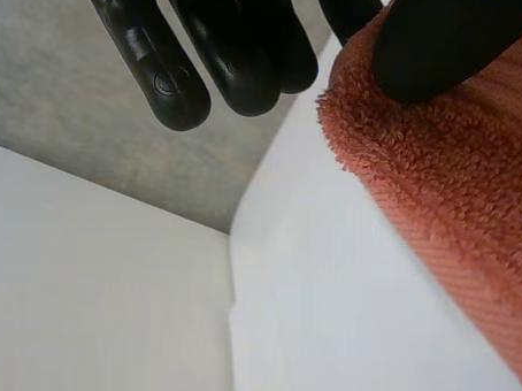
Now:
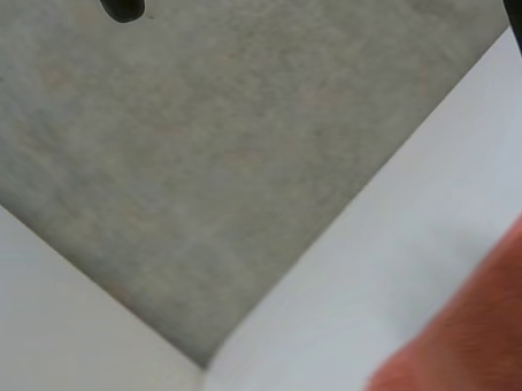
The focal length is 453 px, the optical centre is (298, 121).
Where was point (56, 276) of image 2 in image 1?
[31, 180]
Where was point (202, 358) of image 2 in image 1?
[222, 222]
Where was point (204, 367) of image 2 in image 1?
[227, 232]
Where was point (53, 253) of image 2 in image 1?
[18, 158]
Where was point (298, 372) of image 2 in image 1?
[335, 194]
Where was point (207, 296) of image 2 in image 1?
[208, 160]
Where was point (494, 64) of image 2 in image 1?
out of view
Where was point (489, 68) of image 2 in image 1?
out of view
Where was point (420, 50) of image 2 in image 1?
out of view
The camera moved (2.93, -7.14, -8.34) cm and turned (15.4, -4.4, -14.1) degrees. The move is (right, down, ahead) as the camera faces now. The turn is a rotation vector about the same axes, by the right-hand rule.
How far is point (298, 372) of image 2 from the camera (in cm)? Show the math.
Match in image 1: (335, 194)
Lens distortion: small
Corrected for the turn = (335, 194) rotated by (-15.4, 4.4, 14.1) degrees = (338, 340)
Parallax in x = 338 - 298 = 40 px
Pixels from centre = 338 - 298 = 40 px
Depth = (focal length * move right - pixels from centre * move ahead) / parallax = (453 * 2.93 - 40 * (-8.34)) / 40 = (1327.29 - (-333.6)) / 40 = 1660.89 / 40 = 41.5 cm
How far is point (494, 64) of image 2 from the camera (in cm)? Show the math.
Match in image 1: out of view, so can't triangulate
Depth by eye: about 56.9 cm
